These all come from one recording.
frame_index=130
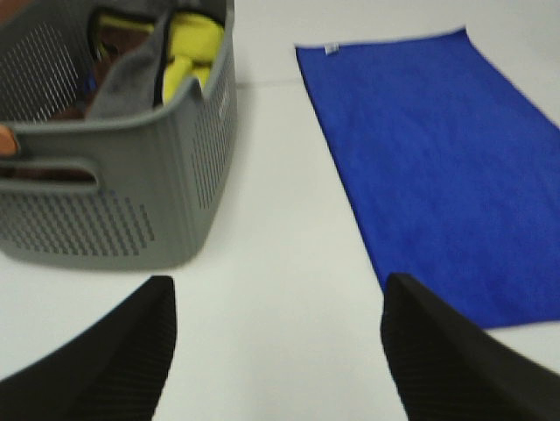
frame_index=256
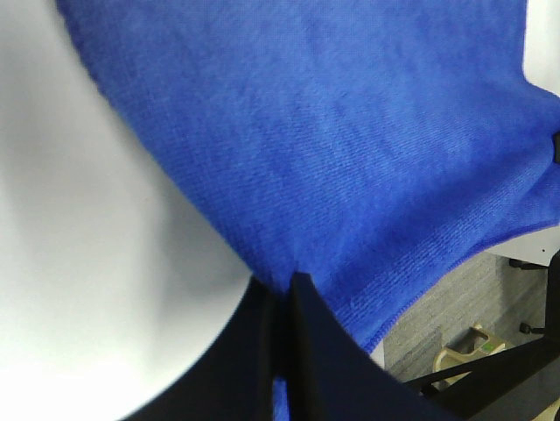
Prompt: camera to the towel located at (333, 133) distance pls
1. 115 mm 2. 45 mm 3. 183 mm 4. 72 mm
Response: 3. 183 mm

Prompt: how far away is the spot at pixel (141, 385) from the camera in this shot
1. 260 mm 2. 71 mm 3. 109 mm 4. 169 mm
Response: 4. 169 mm

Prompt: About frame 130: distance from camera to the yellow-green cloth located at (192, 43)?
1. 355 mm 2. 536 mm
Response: 2. 536 mm

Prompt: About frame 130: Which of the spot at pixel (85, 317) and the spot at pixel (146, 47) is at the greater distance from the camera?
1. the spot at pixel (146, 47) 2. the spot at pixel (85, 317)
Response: 1. the spot at pixel (146, 47)

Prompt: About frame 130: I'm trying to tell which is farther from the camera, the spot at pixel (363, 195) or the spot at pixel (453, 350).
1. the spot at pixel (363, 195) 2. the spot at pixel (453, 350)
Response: 1. the spot at pixel (363, 195)

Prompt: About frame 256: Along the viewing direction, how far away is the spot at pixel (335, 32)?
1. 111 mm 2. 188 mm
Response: 2. 188 mm

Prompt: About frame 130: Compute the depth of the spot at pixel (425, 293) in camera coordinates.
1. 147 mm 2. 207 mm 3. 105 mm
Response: 3. 105 mm

